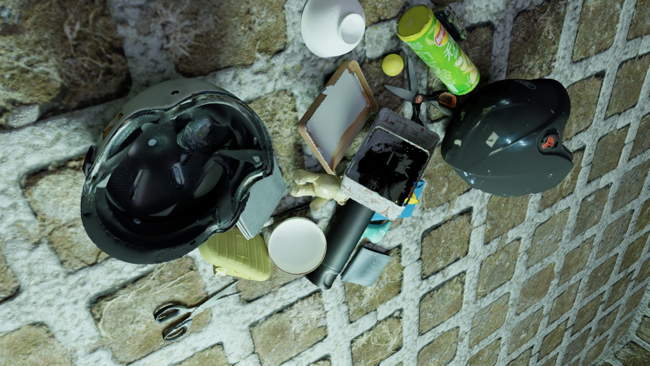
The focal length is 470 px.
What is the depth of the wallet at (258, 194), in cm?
81.8
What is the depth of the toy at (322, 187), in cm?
89.9
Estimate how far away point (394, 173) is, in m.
0.94
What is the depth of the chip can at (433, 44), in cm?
90.7
